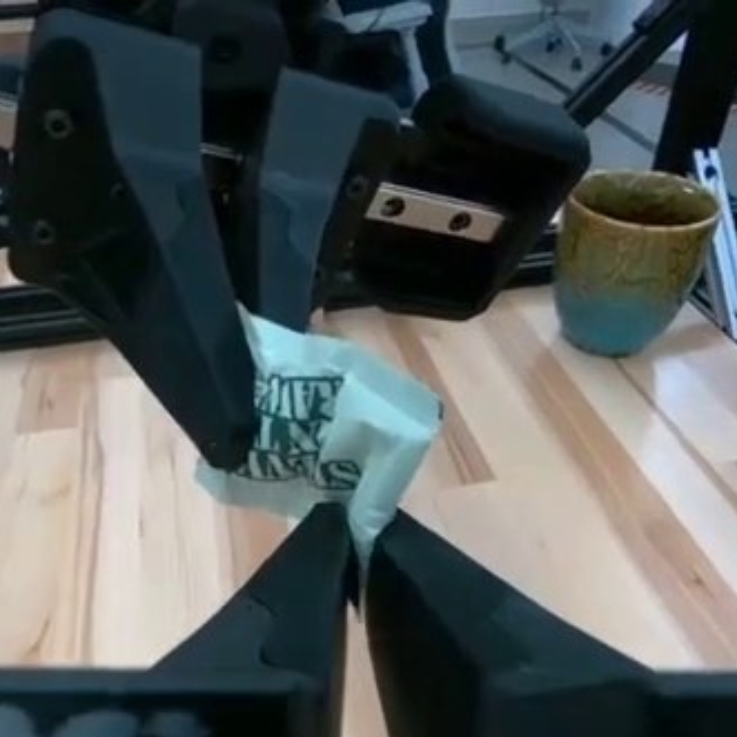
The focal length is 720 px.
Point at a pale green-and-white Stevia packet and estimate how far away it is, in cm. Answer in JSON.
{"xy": [348, 415], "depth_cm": 10.1}
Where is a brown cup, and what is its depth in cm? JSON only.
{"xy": [615, 279], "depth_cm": 48.3}
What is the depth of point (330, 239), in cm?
16.1
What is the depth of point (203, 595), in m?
0.389
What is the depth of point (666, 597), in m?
0.375
